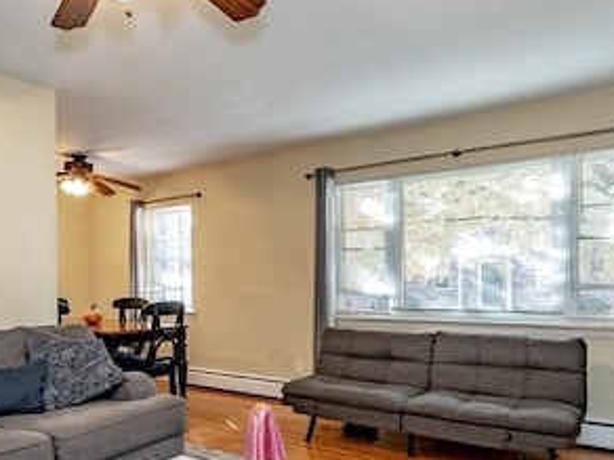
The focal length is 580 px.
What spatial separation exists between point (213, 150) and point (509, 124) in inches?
98.7

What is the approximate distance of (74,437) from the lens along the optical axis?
2410 millimetres

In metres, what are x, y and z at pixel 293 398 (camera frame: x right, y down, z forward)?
(-0.12, 1.25, 4.25)

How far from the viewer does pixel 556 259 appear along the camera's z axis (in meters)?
4.56

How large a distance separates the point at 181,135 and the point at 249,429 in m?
3.43

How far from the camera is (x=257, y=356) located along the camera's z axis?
19.2 ft

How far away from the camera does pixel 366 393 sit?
398 cm

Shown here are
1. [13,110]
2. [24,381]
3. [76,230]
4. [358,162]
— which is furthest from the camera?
[76,230]

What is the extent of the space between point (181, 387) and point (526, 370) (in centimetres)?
271

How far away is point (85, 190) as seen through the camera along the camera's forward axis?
5.29 meters

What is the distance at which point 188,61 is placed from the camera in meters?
3.47

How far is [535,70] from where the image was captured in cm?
401

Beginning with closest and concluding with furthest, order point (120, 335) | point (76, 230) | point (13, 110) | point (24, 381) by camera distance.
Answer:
point (24, 381)
point (13, 110)
point (120, 335)
point (76, 230)

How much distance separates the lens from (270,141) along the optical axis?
18.0 ft

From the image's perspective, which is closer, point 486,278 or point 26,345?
point 26,345

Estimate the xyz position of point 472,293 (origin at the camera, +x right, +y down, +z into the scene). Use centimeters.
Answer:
(122, 52, 484)

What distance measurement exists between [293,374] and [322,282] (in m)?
1.02

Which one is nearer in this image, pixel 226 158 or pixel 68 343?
pixel 68 343

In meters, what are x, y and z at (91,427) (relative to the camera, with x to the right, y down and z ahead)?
(-1.01, 0.93, 2.52)

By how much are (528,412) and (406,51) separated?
2167mm

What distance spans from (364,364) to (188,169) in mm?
3093

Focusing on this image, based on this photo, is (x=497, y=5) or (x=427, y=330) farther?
(x=427, y=330)

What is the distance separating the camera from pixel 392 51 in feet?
11.6
